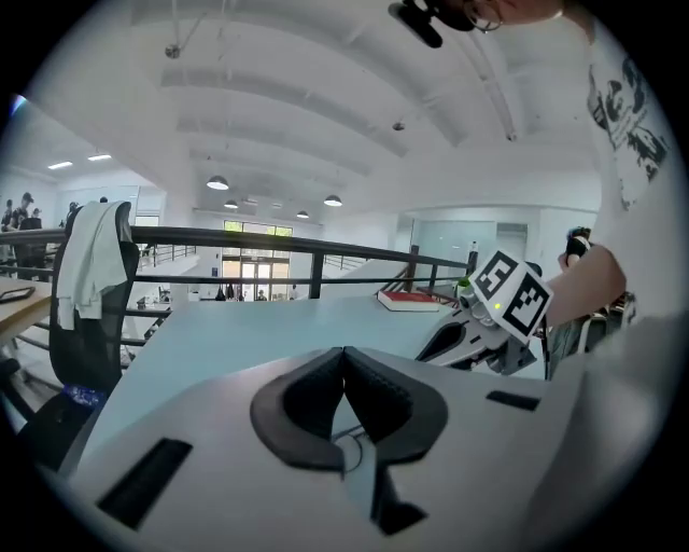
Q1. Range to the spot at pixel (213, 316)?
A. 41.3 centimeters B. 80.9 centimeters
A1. A.

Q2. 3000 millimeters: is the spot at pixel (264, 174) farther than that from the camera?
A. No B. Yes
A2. B.

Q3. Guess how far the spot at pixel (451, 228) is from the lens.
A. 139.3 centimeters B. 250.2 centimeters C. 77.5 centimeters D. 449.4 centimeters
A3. D.

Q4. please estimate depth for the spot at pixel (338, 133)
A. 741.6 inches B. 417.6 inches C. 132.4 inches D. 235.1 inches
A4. C.

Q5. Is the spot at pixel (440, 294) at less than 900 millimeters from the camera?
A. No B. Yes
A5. A.

